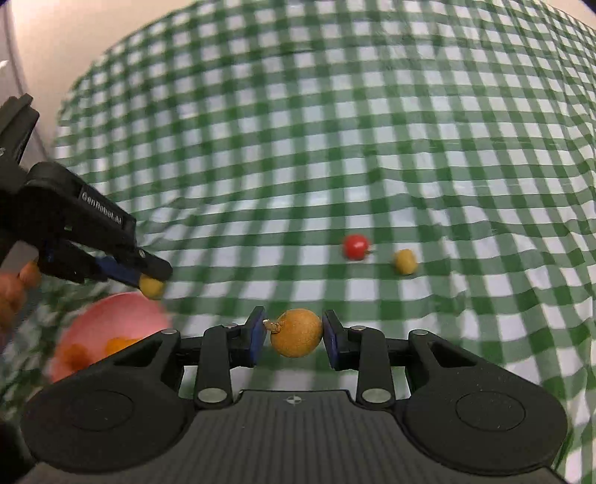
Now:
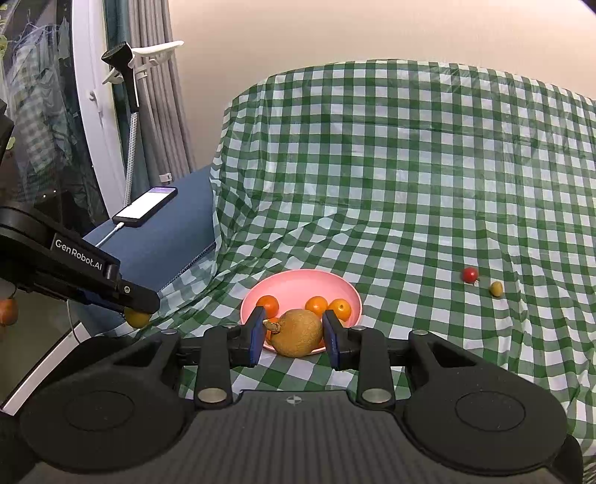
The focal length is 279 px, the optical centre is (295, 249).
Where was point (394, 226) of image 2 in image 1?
[245, 195]
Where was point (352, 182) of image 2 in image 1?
[187, 153]
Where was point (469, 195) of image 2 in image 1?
[349, 125]
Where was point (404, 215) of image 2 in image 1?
[257, 177]
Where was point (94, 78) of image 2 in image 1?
out of view
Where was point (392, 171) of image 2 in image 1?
[235, 123]
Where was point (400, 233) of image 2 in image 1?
[252, 204]
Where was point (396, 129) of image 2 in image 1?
[231, 68]
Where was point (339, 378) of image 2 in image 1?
hidden
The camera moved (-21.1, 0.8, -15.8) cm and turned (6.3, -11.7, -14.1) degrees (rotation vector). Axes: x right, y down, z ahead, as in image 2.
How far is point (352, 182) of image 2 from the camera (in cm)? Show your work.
Same point in image 1: (187, 153)
Lens distortion: too large to triangulate
Depth by eye ≈ 71.7 cm
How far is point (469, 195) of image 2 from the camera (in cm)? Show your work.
Same point in image 1: (349, 125)
Lens distortion: too large to triangulate
Depth by eye ≈ 59.5 cm
